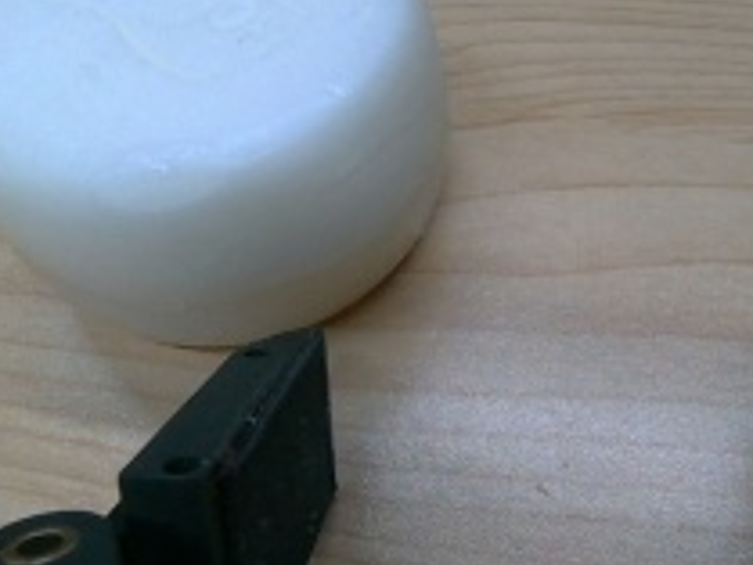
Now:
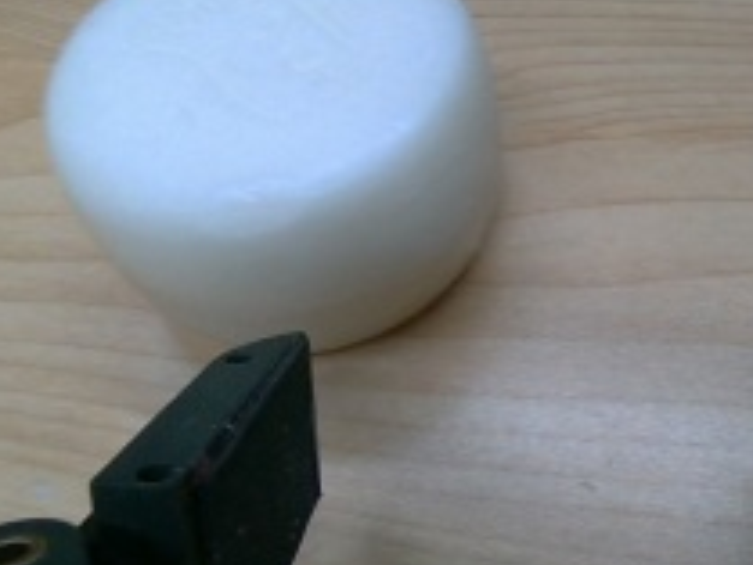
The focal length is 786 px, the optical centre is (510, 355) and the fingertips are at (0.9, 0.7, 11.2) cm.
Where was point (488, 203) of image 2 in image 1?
[433, 184]
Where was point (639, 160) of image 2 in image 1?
[595, 142]
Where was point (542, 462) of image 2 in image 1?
[492, 464]
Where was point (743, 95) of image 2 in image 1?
[703, 77]
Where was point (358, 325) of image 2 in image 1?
[289, 315]
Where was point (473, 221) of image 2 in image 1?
[417, 202]
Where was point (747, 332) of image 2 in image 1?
[709, 324]
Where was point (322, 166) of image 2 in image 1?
[246, 133]
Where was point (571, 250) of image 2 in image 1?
[523, 236]
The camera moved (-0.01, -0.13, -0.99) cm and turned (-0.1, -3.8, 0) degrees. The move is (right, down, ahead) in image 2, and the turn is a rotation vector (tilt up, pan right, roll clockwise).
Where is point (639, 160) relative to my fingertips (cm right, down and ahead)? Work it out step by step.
Match in image 1: (595, 142)
Lens distortion: small
Corrected for the turn = (595, 142) rotated by (0.1, 3.8, 0) degrees = (648, 139)
Parallax in y = 139 - 160 = -21 px
Pixels from centre = 139 - 355 = -216 px
Depth = (focal length * move down - pixels from centre * move ahead) / parallax = (786 * (-0.13) - (-216) * (-0.99)) / (-21) = (-102.18 - 213.84) / (-21) = -316.02 / (-21) = 15.0 cm
Right of the camera = (x - centre x) * depth / focal length = (639 - 510) * 15.0 / 786 = 2.5 cm
Down from the camera = (y - centre y) * depth / focal length = (160 - 355) * 15.0 / 786 = -3.7 cm
From the fingertips = (right, down, depth) - fingertips = (2.5, -3.7, 15.0) - (0.9, 0.7, 11.2) = (1.6, -4.4, 3.8) cm
Is that point where the fingertips would close? no
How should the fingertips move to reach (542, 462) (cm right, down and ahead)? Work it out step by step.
Match in image 1: (492, 464)
Lens distortion: small
Corrected for the turn = (492, 464) rotated by (0.1, 3.8, 0) degrees = (544, 463)
Parallax in x = 544 - 542 = 2 px, too small to triangulate
Depth by eye ~ 11.8 cm
Right of the camera = (x - centre x) * depth / focal length = (542 - 510) * 11.8 / 786 = 0.5 cm
Down from the camera = (y - centre y) * depth / focal length = (462 - 355) * 11.8 / 786 = 1.6 cm
From the fingertips = (right, down, depth) - fingertips = (0.5, 1.6, 11.8) - (0.9, 0.7, 11.2) = (-0.4, 0.9, 0.6) cm
Is that point where the fingertips would close? maybe
